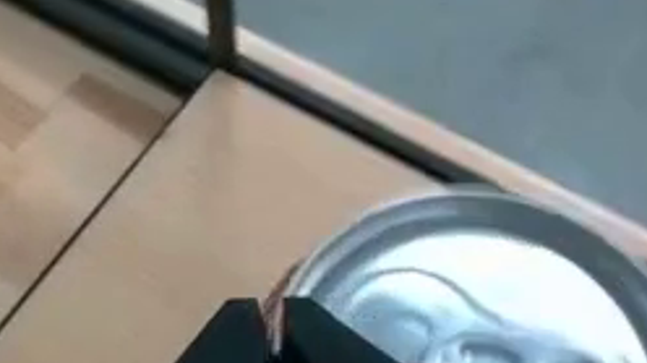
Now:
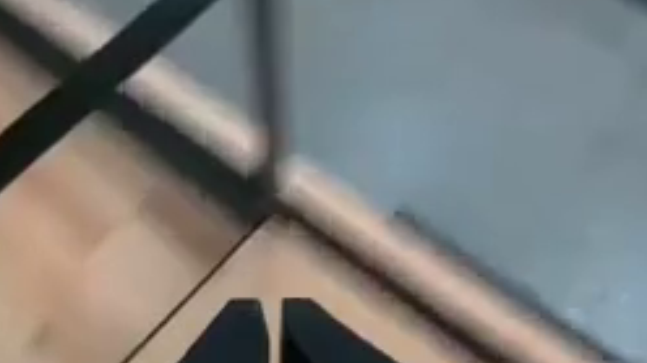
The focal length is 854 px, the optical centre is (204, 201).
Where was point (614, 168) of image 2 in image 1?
[534, 75]
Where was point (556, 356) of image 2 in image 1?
[536, 185]
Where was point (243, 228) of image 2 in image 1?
[183, 95]
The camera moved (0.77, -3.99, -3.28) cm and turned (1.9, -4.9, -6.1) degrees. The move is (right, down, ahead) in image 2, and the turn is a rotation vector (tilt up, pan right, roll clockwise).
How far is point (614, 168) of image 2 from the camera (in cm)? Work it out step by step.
Match in image 1: (534, 75)
Lens distortion: small
Without the rotation = (534, 75) rotated by (-1.9, 4.9, 6.1) degrees = (630, 140)
Parallax in y = 140 − 168 = -28 px
Pixels from centre = 140 − 201 = -61 px
Depth = (focal length × move down − pixels from centre × move ahead) / parallax = (854 × (-3.99) − (-61) × (-3.28)) / (-28) = (-3407.46 − 200.08) / (-28) = -3607.54 / (-28) = 128.8 cm
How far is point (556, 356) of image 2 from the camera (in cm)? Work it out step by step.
Match in image 1: (536, 185)
Lens distortion: small
Without the rotation = (536, 185) rotated by (-1.9, 4.9, 6.1) degrees = (622, 254)
Parallax in y = 254 − 356 = -102 px
Pixels from centre = 254 − 201 = 53 px
Depth = (focal length × move down − pixels from centre × move ahead) / parallax = (854 × (-3.99) − 53 × (-3.28)) / (-102) = (-3407.46 − (-173.84)) / (-102) = -3233.62 / (-102) = 31.7 cm
